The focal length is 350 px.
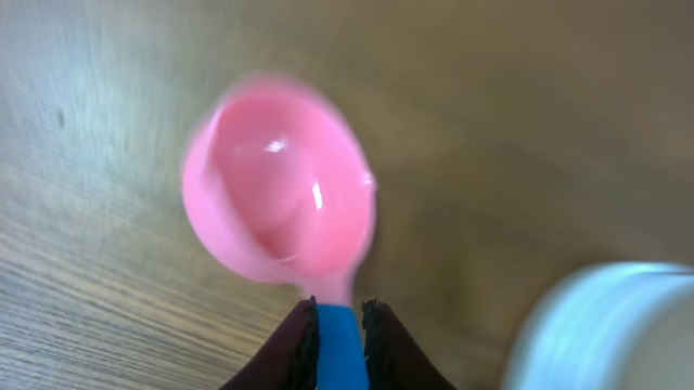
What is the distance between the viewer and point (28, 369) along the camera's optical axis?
134 millimetres

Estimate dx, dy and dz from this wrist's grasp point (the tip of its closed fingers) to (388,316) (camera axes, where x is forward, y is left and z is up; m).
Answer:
(-0.013, -0.011, 0.006)

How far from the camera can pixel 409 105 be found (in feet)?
0.602

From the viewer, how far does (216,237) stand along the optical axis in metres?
0.151

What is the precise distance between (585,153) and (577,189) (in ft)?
0.076

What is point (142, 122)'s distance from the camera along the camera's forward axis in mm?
152

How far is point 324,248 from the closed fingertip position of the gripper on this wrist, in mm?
64

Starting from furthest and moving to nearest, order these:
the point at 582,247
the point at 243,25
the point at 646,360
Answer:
1. the point at 582,247
2. the point at 243,25
3. the point at 646,360

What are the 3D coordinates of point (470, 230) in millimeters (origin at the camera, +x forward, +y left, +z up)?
(185, -64, -18)

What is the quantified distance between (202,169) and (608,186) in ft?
0.755

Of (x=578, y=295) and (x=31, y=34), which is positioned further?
(x=578, y=295)

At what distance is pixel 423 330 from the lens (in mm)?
175

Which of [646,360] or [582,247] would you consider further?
[582,247]

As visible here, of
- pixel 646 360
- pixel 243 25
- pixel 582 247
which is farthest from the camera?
pixel 582 247

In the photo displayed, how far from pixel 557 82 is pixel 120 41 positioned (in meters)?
0.233

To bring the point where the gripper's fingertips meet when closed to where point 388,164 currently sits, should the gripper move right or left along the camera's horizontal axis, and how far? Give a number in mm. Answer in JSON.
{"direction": "right", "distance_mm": 21}

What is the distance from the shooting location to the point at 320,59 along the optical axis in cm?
17.5

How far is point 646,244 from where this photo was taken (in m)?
0.216

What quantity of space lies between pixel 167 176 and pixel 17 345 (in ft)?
0.275

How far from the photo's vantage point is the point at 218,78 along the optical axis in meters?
0.162

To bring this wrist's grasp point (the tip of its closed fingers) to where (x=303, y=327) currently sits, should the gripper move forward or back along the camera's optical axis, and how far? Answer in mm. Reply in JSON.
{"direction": "back", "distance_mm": 19}

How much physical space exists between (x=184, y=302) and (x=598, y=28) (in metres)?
0.285

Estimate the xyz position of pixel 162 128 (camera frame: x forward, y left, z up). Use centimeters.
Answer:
(15.4, 8.2, 3.0)

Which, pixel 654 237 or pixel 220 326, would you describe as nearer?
pixel 220 326

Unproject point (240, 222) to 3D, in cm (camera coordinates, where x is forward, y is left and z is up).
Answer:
(14.9, 4.6, -1.1)

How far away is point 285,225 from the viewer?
0.154 metres
